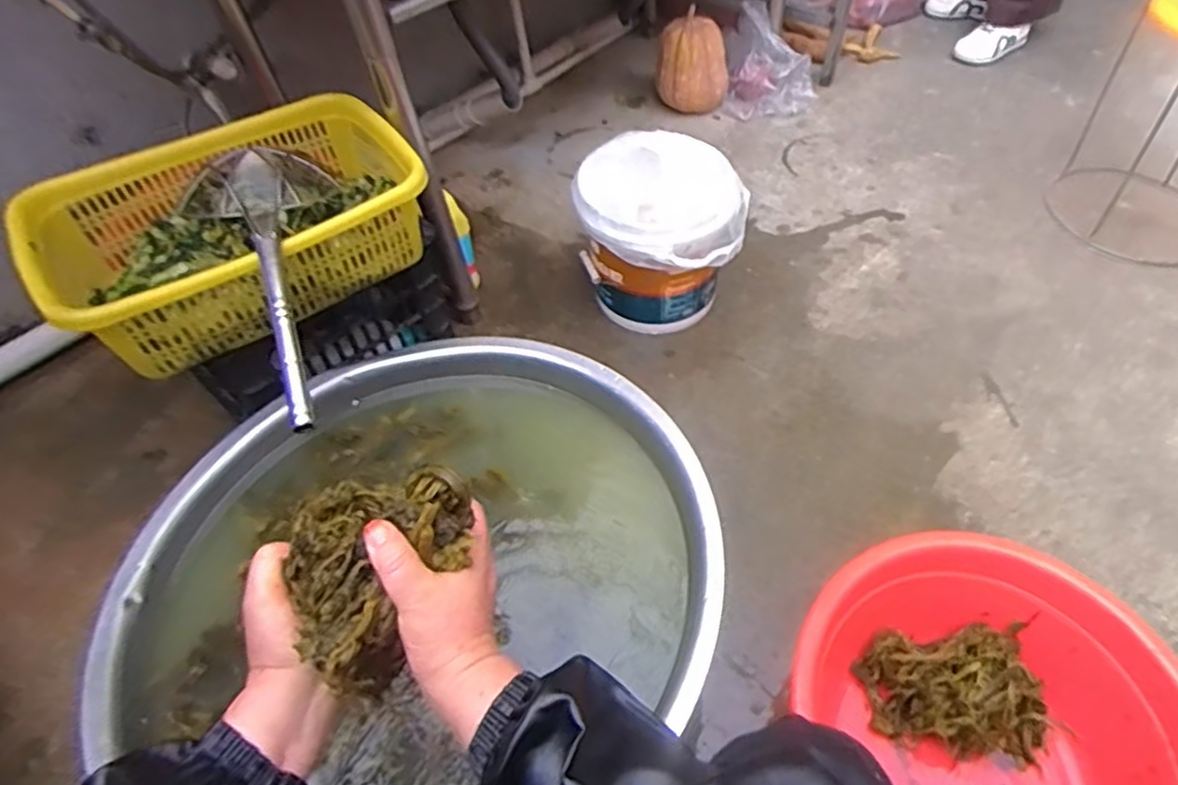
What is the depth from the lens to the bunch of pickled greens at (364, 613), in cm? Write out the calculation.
Opposite edges: (364, 482), (364, 699)
Real size across the line of sight ≈ 14.0 cm
Apparent size = 699 - 482 = 217 px
Focal length ≈ 690 px
Distance from the camera = focal length · real size / apparent size = 690 · 14.0 / 217 = 44.5 cm
